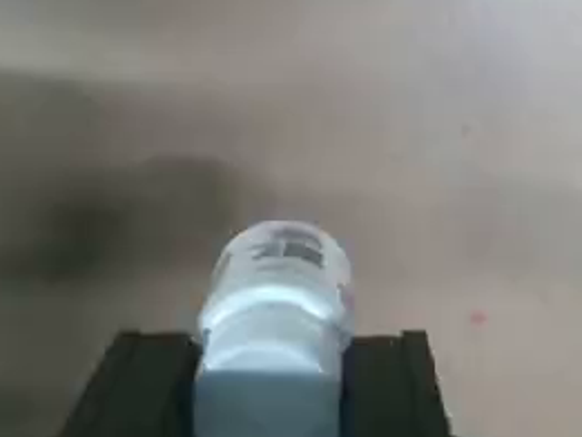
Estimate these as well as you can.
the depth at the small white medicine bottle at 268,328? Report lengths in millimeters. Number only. 137
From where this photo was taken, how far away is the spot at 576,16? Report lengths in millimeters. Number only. 244
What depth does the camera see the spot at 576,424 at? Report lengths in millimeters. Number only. 286
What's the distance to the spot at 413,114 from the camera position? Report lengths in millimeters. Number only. 257
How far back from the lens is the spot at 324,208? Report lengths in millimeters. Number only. 268
